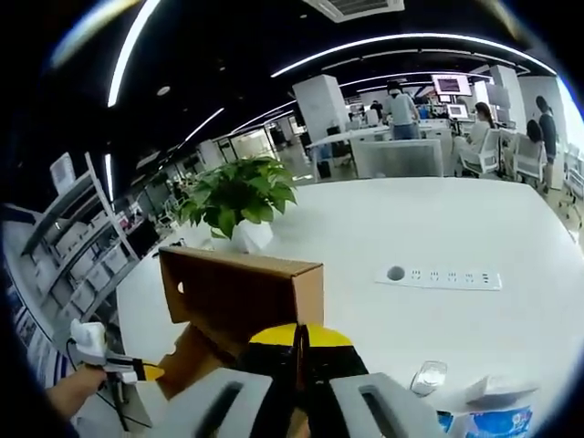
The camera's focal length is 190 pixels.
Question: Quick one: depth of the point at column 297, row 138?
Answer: 533.5 cm

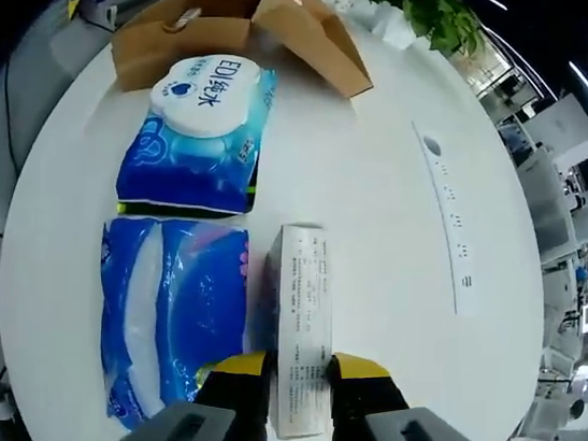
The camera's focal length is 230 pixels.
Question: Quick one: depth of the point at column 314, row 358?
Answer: 9.5 cm

